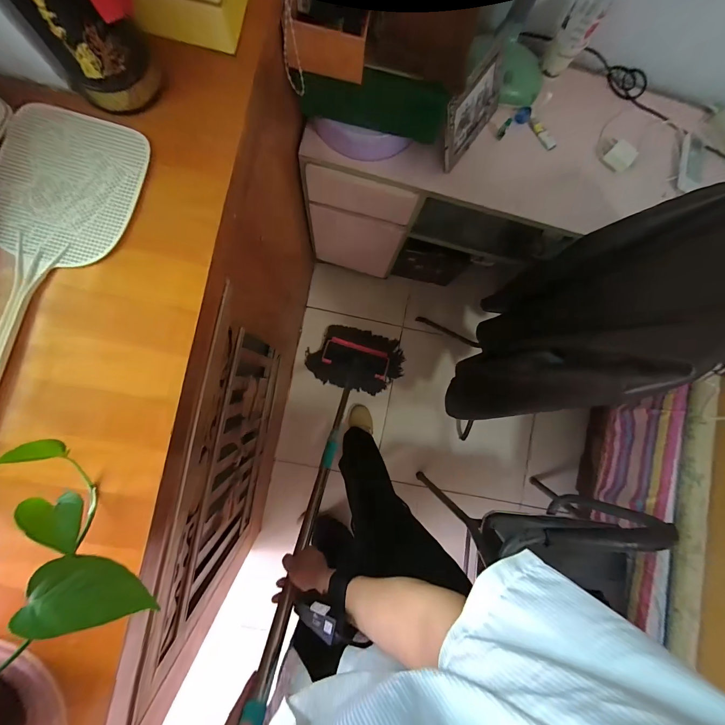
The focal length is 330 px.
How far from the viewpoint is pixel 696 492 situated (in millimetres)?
865

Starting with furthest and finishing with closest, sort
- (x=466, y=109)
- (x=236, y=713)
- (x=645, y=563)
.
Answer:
(x=645, y=563) → (x=466, y=109) → (x=236, y=713)

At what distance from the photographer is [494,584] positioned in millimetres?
265

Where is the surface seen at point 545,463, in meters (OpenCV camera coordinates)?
(0.770, 0.426, 1.386)

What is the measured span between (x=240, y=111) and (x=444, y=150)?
44.6 centimetres

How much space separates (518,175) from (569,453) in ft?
3.761

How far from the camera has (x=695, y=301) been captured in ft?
1.754

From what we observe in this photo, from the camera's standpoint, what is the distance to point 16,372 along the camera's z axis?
34.2 cm

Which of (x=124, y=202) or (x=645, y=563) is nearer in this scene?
(x=124, y=202)

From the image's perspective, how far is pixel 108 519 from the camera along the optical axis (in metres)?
0.334

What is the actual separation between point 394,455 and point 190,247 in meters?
1.156

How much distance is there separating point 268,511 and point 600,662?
1.186 metres

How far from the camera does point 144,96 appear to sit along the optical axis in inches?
14.28

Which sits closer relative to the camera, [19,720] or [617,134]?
[19,720]

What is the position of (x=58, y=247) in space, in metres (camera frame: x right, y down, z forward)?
(-0.325, -0.123, 0.352)

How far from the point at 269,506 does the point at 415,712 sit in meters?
1.109

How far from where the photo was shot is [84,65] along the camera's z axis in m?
0.306

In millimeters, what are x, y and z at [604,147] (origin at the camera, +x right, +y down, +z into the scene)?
(561, -498, 763)

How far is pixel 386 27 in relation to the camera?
1.709 ft

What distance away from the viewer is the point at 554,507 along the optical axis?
94.2 centimetres

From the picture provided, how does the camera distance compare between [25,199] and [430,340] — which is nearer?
[25,199]

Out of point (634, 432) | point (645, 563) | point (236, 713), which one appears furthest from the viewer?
point (634, 432)

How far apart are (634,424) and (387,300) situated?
0.911 m
